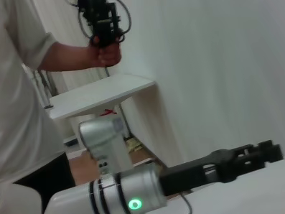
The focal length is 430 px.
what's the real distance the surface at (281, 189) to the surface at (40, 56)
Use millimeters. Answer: 726 mm.
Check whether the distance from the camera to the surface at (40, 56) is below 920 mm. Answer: No.
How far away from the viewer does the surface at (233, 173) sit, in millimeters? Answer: 481 mm.
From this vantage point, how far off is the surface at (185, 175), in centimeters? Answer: 49.2 cm.
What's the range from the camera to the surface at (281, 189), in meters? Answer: 0.695 m.
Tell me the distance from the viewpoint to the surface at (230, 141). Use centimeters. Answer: 139.0 cm.
